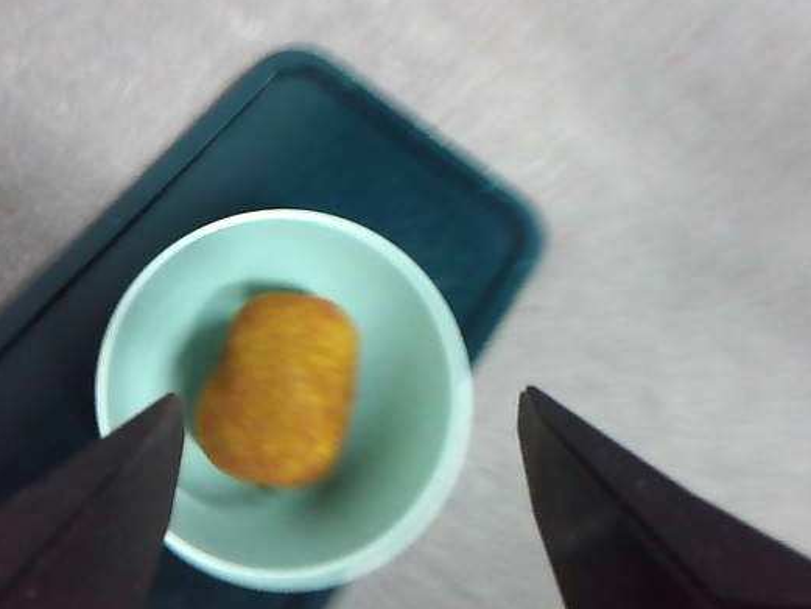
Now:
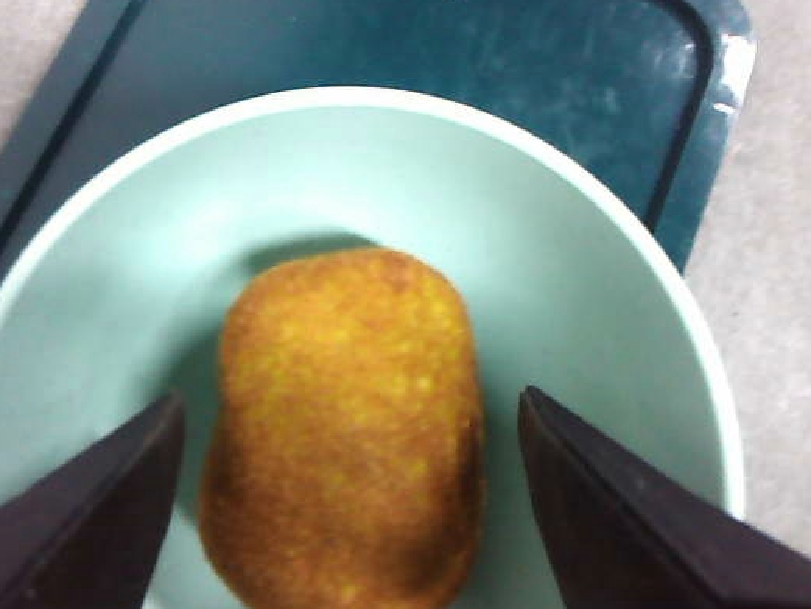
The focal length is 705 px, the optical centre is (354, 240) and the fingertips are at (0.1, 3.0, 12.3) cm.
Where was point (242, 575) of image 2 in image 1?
[216, 432]
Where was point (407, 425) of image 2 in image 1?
[317, 378]
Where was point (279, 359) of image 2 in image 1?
[262, 333]
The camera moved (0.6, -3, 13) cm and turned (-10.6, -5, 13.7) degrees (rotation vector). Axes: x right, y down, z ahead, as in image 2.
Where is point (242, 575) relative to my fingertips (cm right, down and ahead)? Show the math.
Match in image 1: (216, 432)
Lens distortion: small
Corrected for the turn = (216, 432) rotated by (10.6, 5, -13.7) degrees = (314, 316)
Shift in y = 316 - 575 = -259 px
Pixels from centre = 316 - 240 = 76 px
Depth = (focal length * move down - pixels from centre * move ahead) / shift = (705 * (-3) - 76 * 13) / (-259) = (-2115 - 988) / (-259) = -3103 / (-259) = 12.0 cm
Right of the camera = (x - centre x) * depth / focal length = (242 - 354) * 12.0 / 705 = -1.9 cm
Down from the camera = (y - centre y) * depth / focal length = (575 - 240) * 12.0 / 705 = 5.7 cm
Offset = (right, down, depth) - fingertips = (-1.9, 5.7, 12.0) - (0.1, 3.0, 12.3) = (-2.0, 2.7, -0.3) cm
Would the fingertips close on that exact spot? no
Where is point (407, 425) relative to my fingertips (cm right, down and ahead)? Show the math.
Match in image 1: (317, 378)
Lens distortion: small
Corrected for the turn = (317, 378) rotated by (10.6, 5, -13.7) degrees = (396, 244)
Shift in y = 244 - 425 = -181 px
Pixels from centre = 244 - 240 = 4 px
Depth = (focal length * move down - pixels from centre * move ahead) / shift = (705 * (-3) - 4 * 13) / (-181) = (-2115 - 52) / (-181) = -2167 / (-181) = 12.0 cm
Right of the camera = (x - centre x) * depth / focal length = (407 - 354) * 12.0 / 705 = 0.9 cm
Down from the camera = (y - centre y) * depth / focal length = (425 - 240) * 12.0 / 705 = 3.1 cm
Offset = (right, down, depth) - fingertips = (0.9, 3.1, 12.0) - (0.1, 3.0, 12.3) = (0.8, 0.1, -0.3) cm
Would the fingertips close on that exact spot? yes
